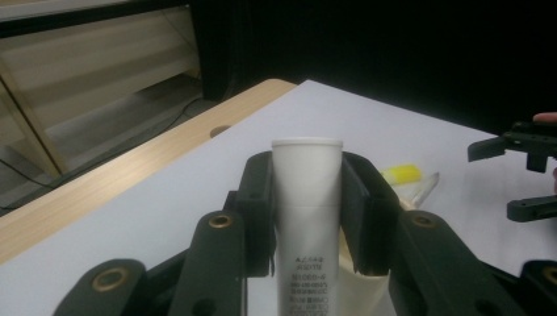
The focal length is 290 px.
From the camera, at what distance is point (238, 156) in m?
0.426

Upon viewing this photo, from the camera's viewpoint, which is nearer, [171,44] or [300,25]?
[300,25]

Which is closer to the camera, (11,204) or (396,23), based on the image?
(396,23)

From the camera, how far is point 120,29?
4.362ft

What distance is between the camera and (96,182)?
406 mm

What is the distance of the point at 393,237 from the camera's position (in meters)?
0.074

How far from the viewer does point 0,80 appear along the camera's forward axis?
3.418 feet

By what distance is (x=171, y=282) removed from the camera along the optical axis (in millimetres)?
65

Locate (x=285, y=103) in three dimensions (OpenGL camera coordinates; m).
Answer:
(0.013, 0.106, -0.553)

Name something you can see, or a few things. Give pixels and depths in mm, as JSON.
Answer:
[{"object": "white plastic tube", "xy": [306, 217], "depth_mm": 84}]

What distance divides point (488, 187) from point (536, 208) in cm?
13.5

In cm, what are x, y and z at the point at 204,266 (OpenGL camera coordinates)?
(-1.5, -2.1, -5.6)

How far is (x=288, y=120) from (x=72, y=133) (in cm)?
162.7

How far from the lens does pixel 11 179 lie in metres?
1.325

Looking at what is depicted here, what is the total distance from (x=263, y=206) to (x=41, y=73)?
4.834 ft

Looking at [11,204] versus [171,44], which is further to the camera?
[171,44]

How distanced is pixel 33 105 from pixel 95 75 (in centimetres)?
27.6

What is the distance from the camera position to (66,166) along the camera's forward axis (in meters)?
1.366
